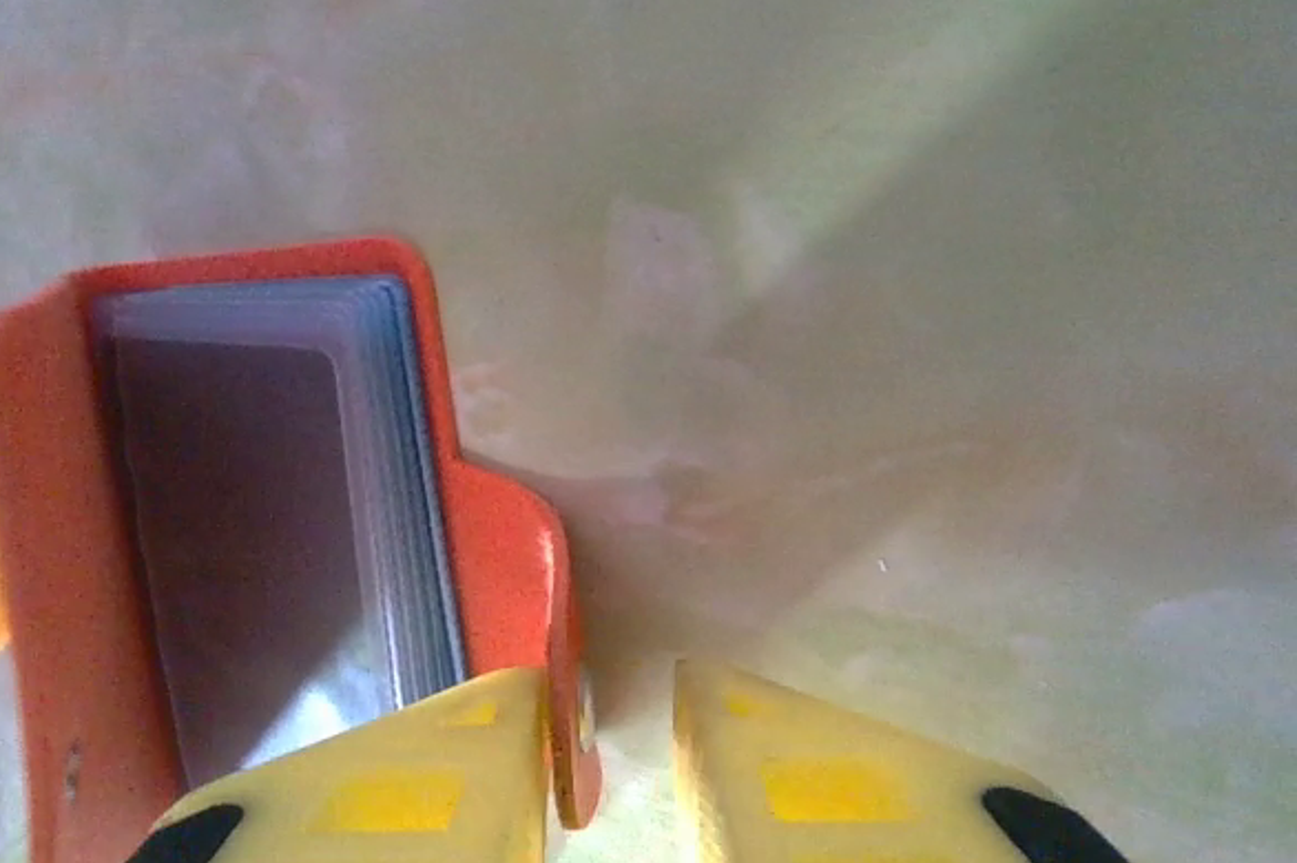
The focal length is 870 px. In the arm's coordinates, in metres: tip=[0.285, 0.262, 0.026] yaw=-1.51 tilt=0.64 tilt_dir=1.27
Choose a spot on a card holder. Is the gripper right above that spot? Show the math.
Card holder: at (60, 569)
Where the gripper would land: (670, 653)
Error right in the image ≈ -0.079 m
Error up in the image ≈ 0.004 m
Image right, in the arm's axes = (cos(yaw), sin(yaw)) = (cos(-1.51), sin(-1.51)) = (0.061, -0.998)
Image up, in the arm's axes = (-sin(yaw), cos(yaw)) = (0.998, 0.061)
Move = error right · image right + error up · image up = -0.079 · (0.061, -0.998) + 0.004 · (0.998, 0.061) = (-0.001, 0.079) m
Target = tip + move = (0.285, 0.262) + (-0.001, 0.079) = (0.284, 0.341) m
Distance to move = √((-0.001)² + 0.079²) = 0.079 m
Lined up (within 0.02 m)? 0.079 ≥ 0.02, so no
